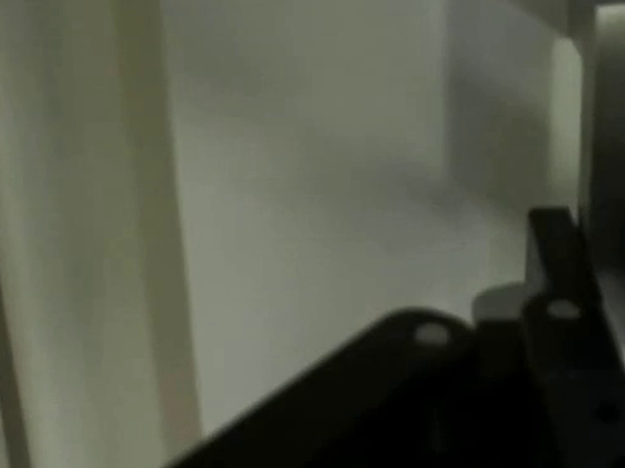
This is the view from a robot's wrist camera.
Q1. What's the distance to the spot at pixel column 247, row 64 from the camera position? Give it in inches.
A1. 7.2 in

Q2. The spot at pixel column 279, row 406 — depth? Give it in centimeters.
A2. 10.8 cm

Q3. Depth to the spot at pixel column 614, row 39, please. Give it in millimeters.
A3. 140 mm

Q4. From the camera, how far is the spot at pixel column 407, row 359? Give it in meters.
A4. 0.115 m

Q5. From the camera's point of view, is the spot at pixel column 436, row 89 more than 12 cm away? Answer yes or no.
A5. Yes

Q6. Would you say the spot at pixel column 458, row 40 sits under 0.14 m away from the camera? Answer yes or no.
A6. No

